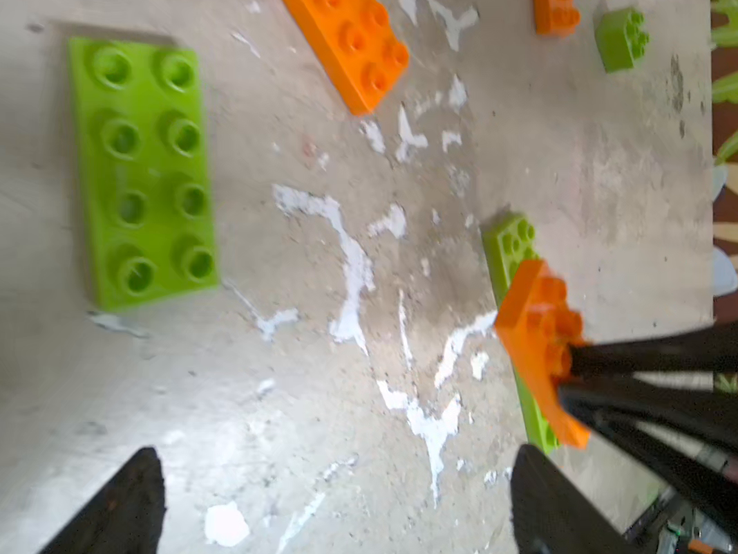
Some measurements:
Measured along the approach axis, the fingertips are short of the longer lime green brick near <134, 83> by 58 mm.
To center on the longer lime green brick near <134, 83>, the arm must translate left.
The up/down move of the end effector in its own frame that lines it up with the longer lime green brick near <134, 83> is 61 mm up.
